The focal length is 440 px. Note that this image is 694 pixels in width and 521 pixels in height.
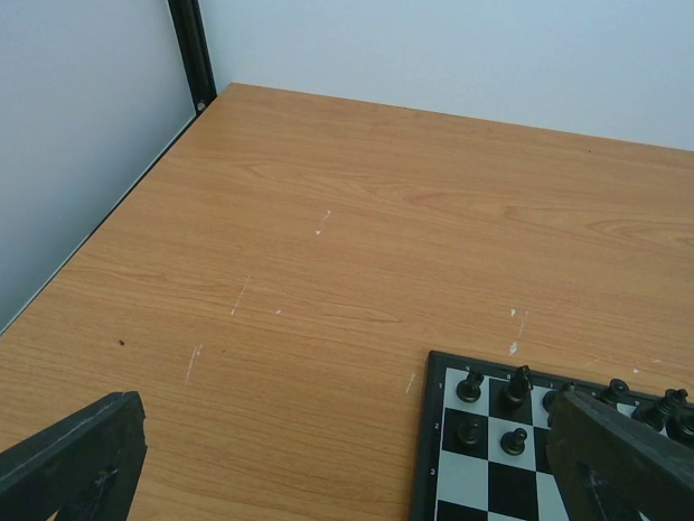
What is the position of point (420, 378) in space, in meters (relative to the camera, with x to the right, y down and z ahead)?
(0.058, 0.094, 0.348)

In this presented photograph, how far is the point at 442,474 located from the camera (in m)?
0.285

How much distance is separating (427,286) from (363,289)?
6.0cm

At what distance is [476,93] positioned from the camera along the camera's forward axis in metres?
0.597

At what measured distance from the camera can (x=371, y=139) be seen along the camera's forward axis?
576 millimetres

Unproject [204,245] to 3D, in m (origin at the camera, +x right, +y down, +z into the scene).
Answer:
(-0.143, -0.014, 0.438)

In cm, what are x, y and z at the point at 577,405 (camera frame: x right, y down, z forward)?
(4.5, 2.8, 8.5)

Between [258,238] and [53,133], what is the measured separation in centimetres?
24.1

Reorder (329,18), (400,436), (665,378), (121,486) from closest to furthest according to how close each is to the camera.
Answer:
(121,486)
(400,436)
(665,378)
(329,18)

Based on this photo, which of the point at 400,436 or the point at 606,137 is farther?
the point at 606,137

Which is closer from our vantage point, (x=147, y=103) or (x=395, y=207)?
(x=395, y=207)

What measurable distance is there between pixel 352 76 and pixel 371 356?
42.8cm

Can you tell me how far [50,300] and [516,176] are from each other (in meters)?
0.514

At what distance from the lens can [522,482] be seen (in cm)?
28.3

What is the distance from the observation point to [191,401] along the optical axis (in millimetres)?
328

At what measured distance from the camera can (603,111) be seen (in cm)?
57.5

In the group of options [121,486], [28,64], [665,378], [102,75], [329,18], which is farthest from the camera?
[329,18]

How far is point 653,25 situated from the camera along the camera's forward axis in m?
0.494

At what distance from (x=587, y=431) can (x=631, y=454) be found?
12 millimetres

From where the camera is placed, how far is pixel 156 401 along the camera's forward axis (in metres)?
0.327

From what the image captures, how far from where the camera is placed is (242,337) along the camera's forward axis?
0.367 m

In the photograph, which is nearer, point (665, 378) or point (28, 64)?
point (665, 378)

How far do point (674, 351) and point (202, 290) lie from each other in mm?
419
